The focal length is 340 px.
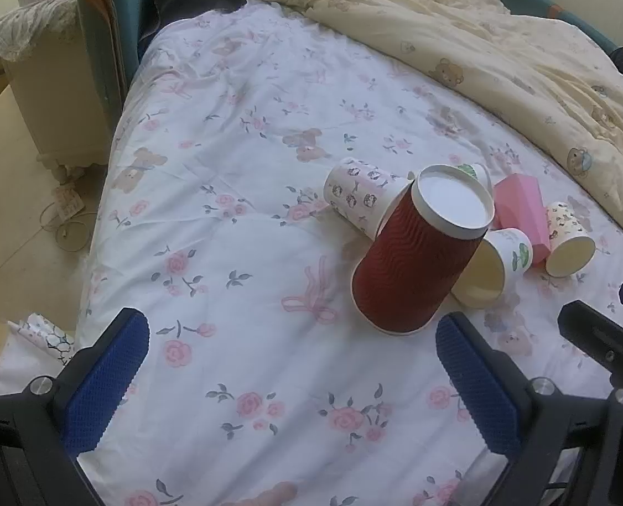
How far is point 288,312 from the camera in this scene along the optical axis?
27.2 cm

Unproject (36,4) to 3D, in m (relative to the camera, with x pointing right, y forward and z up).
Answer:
(-0.612, 0.410, 0.536)

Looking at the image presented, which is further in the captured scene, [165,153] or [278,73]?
[278,73]

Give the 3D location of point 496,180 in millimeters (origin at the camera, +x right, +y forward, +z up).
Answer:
(263, 425, 96)

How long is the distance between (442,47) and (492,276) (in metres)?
0.48

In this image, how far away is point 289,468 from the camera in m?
0.19

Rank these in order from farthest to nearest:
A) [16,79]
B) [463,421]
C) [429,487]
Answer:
1. [16,79]
2. [463,421]
3. [429,487]

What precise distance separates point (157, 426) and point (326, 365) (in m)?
0.13

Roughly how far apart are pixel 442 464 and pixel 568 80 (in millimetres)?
831

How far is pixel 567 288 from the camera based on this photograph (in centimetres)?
33.0

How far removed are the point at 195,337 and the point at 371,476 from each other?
162 mm

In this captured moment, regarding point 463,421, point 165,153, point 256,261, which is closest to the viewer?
point 463,421

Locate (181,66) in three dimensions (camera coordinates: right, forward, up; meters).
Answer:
(-0.200, 0.443, 0.287)

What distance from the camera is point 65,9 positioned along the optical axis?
43.0 centimetres

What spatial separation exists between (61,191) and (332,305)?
0.98 m

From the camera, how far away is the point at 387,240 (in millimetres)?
238

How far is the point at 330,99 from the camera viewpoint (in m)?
0.47

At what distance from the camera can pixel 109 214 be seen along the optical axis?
0.28m

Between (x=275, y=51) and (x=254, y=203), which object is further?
(x=275, y=51)

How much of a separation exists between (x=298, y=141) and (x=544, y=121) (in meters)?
0.42

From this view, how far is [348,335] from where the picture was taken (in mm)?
270

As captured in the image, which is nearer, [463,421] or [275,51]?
[463,421]

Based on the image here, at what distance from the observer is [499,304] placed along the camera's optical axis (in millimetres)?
307
